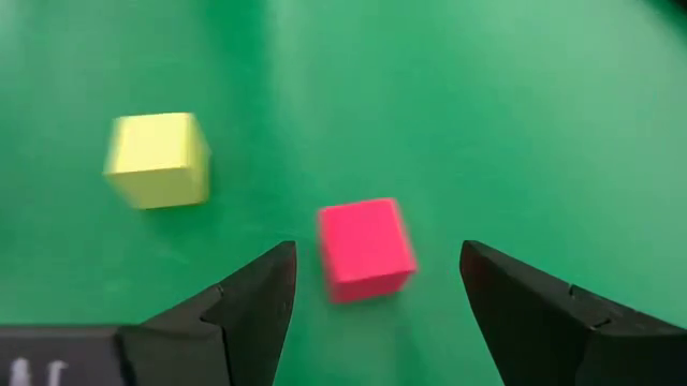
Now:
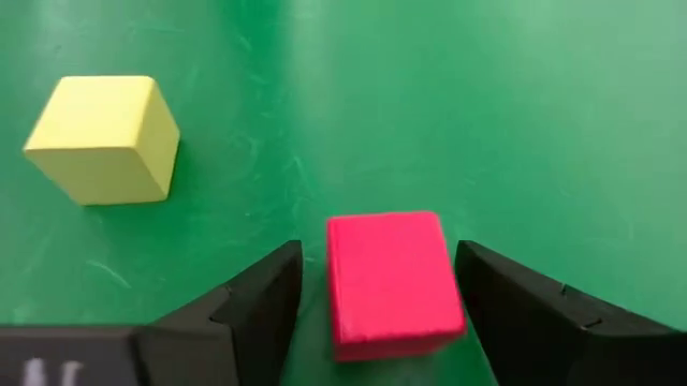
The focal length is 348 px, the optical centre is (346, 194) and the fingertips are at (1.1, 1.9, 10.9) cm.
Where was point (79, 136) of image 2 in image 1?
[145, 162]
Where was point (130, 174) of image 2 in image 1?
[180, 185]
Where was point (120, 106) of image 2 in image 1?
[170, 138]
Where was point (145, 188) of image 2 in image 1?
[190, 193]
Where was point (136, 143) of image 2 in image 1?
[184, 164]
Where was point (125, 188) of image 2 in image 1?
[175, 195]
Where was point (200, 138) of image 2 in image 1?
[221, 150]
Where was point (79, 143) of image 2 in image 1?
[147, 167]
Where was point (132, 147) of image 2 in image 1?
[181, 167]
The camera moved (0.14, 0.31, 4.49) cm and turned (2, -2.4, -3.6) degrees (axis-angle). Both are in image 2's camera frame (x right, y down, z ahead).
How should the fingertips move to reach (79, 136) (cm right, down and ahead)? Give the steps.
Match in image 1: (145, 162)
Lens distortion: small
Corrected for the turn = (145, 162) rotated by (-2, 2.4, 3.6) degrees = (167, 163)
Disparity in x = 167 − 79 = 88 px
Pixels from centre = 167 − 346 = -179 px
Depth = (focal length × move right − pixels from centre × move ahead) ÷ disparity = (348 × 0.14 − (-179) × 4.49) ÷ 88 = (48.72 − (-803.71)) ÷ 88 = 852.43 ÷ 88 = 9.7 cm
Right of the camera = (x − centre x) × depth ÷ focal length = (79 − 346) × 9.7 ÷ 348 = -7.4 cm
Down from the camera = (y − centre y) × depth ÷ focal length = (136 − 194) × 9.7 ÷ 348 = -1.6 cm
Offset = (right, down, depth) − fingertips = (-7.4, -1.6, 9.7) − (1.1, 1.9, 10.9) = (-8.5, -3.5, -1.2) cm
Between the fingers? no
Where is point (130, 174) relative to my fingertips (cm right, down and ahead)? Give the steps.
Match in image 1: (180, 185)
Lens distortion: small
Corrected for the turn = (180, 185) rotated by (-2, 2.4, 3.6) degrees = (198, 187)
Disparity in x = 198 − 130 = 68 px
Pixels from centre = 198 − 346 = -148 px
Depth = (focal length × move right − pixels from centre × move ahead) ÷ disparity = (348 × 0.14 − (-148) × 4.49) ÷ 68 = (48.72 − (-664.52)) ÷ 68 = 713.24 ÷ 68 = 10.5 cm
Right of the camera = (x − centre x) × depth ÷ focal length = (130 − 346) × 10.5 ÷ 348 = -6.5 cm
Down from the camera = (y − centre y) × depth ÷ focal length = (174 − 194) × 10.5 ÷ 348 = -0.6 cm
Offset = (right, down, depth) − fingertips = (-6.5, -0.6, 10.5) − (1.1, 1.9, 10.9) = (-7.6, -2.5, -0.4) cm
Between the fingers? no
